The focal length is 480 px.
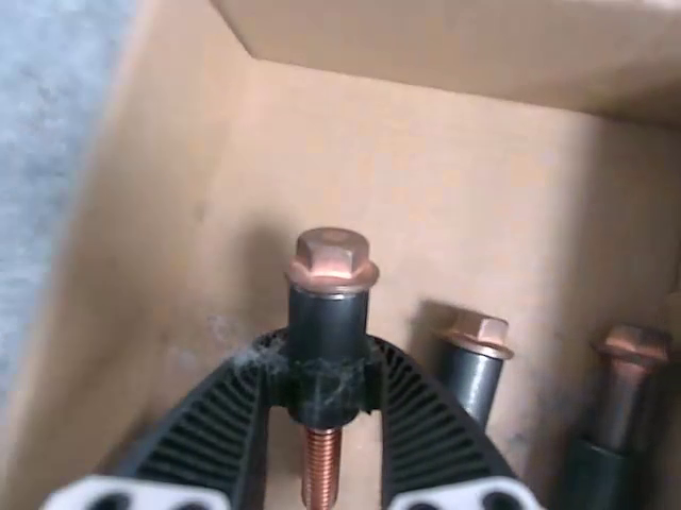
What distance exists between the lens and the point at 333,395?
4.06 inches

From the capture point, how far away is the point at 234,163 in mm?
160

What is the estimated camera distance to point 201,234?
153 mm

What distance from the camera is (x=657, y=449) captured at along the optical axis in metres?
0.119

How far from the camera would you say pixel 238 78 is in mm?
156

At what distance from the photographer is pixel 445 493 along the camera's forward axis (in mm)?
75

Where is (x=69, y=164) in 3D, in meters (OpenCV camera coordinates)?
(-0.100, -0.033, 0.171)

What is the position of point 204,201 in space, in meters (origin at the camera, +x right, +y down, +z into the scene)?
(-0.047, -0.017, 0.152)

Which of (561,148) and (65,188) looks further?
(65,188)

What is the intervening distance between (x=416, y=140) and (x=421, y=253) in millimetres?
36

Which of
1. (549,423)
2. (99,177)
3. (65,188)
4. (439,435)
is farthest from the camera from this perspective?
(65,188)

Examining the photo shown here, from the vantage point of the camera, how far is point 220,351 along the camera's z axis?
152 millimetres

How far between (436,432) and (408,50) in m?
0.102

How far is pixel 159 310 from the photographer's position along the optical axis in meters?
0.140

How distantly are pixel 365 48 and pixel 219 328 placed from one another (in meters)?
0.096

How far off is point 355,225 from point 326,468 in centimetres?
7.1

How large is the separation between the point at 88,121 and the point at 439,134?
0.124 m

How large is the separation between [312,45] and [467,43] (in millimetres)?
47

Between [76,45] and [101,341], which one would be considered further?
[76,45]

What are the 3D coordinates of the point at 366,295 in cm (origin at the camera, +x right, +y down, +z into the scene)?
(0.3, 0.8, 9.9)

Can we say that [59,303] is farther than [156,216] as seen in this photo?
No

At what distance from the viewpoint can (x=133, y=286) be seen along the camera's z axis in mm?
126

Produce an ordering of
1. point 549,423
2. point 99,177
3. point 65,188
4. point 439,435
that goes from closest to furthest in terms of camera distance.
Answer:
point 439,435, point 99,177, point 549,423, point 65,188
